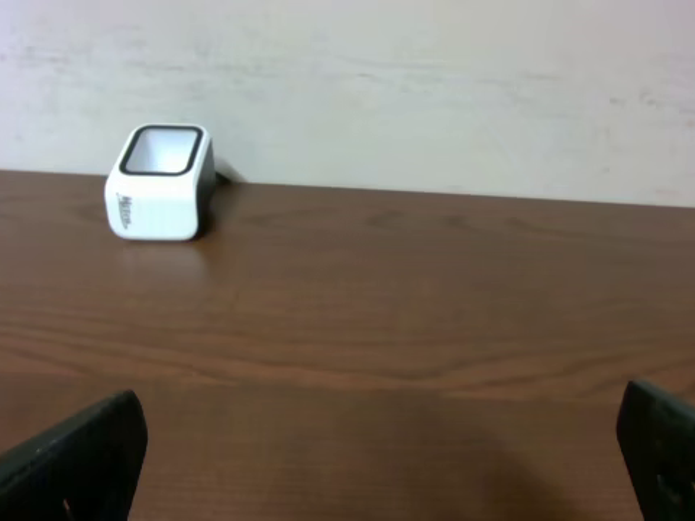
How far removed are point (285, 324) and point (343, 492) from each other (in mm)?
150

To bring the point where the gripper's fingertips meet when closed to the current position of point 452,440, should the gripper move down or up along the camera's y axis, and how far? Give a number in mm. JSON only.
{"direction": "down", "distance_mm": 76}

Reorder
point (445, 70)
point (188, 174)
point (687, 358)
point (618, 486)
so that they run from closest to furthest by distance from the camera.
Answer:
point (618, 486) < point (687, 358) < point (188, 174) < point (445, 70)

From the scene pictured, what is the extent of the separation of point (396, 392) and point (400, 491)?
0.072 metres

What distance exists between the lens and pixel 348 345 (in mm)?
357

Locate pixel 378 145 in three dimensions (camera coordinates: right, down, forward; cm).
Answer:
(3.9, -14.2, 57.8)

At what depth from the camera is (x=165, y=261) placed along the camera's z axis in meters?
0.452

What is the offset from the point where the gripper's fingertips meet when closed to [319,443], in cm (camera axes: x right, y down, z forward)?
(-2.2, 7.5, 18.8)

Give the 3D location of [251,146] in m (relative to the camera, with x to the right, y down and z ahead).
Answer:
(-0.118, -0.141, 0.589)

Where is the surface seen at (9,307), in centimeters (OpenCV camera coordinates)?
(-27.0, 3.8, 38.9)

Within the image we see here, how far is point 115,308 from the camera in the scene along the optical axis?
38.9cm

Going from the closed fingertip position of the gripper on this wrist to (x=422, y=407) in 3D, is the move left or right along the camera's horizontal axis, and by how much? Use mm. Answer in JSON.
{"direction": "right", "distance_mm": 44}

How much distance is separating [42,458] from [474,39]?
0.552m

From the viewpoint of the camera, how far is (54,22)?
1.738 feet

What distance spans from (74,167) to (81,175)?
14 mm

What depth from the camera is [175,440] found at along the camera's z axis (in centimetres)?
28.4

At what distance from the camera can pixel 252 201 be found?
567 mm

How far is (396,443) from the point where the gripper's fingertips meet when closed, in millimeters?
204

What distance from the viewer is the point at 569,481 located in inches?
10.24

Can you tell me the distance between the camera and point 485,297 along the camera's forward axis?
410 millimetres

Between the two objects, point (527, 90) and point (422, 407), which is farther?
point (527, 90)

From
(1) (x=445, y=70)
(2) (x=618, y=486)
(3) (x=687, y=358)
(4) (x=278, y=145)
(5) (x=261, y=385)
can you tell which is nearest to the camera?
(2) (x=618, y=486)

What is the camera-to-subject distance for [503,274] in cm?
44.3

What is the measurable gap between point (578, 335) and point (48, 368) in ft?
1.293

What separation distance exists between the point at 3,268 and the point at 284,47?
0.355 meters

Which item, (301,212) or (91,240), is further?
(301,212)

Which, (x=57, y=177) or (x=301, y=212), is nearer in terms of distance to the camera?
(x=301, y=212)
